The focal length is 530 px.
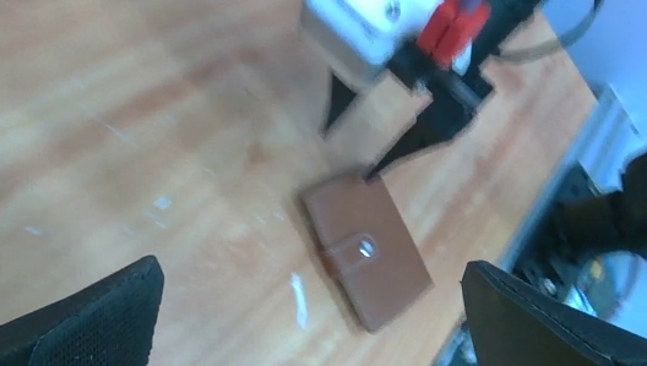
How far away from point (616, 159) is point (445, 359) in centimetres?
44.2

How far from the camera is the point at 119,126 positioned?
0.306 metres

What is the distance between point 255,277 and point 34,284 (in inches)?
4.89

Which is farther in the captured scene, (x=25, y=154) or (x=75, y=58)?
(x=75, y=58)

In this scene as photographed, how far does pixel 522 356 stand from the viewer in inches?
4.07

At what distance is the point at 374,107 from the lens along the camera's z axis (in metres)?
0.443

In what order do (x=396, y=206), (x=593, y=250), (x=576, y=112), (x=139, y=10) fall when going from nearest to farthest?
1. (x=139, y=10)
2. (x=396, y=206)
3. (x=593, y=250)
4. (x=576, y=112)

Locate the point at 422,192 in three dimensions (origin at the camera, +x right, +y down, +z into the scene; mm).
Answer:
(82, 9, 445)

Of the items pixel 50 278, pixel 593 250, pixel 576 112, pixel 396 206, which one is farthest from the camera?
pixel 576 112

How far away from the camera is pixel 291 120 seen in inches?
15.15

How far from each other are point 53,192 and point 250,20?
0.193 metres

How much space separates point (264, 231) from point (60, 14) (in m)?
0.177

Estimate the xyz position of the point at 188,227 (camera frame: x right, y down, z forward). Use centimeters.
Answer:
(-8.0, 2.6, 31.2)

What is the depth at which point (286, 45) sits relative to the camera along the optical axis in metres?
0.405

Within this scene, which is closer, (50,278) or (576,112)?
(50,278)

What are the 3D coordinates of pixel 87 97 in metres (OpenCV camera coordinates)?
(-0.135, -0.049, 0.301)

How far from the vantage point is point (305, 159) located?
1.254 ft

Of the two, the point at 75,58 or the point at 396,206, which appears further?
the point at 396,206

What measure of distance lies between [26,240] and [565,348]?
0.256 metres

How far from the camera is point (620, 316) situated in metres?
0.573

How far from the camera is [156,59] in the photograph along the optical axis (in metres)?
0.335

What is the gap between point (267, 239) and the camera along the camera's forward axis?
13.48 inches

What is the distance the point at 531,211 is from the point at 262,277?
12.65 inches
